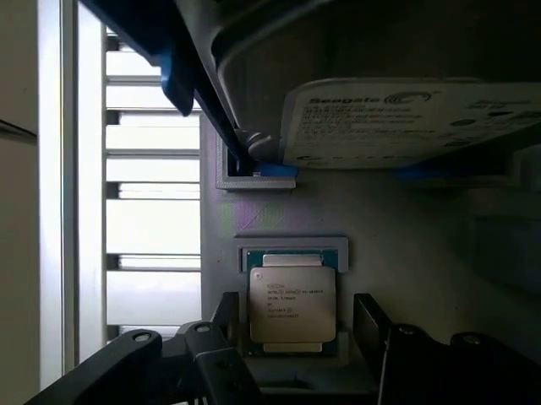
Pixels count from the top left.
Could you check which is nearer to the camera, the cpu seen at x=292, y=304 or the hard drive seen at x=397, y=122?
The hard drive.

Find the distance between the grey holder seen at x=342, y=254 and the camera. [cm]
16.2 centimeters.

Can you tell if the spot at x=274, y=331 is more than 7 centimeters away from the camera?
Yes.

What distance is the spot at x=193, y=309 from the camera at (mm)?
179 millimeters.

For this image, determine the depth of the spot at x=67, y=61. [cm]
17.8 centimeters.

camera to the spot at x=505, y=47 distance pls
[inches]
1.7 inches.

